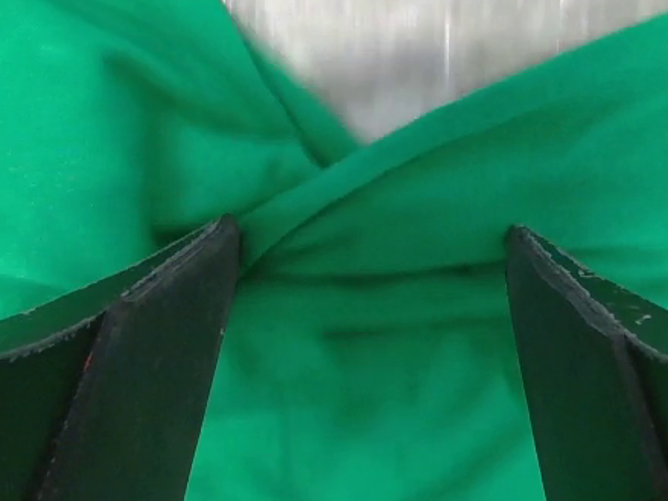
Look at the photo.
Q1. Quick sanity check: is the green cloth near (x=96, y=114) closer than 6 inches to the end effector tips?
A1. yep

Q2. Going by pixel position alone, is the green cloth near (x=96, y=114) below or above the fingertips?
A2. above

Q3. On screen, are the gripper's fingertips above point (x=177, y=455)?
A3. yep

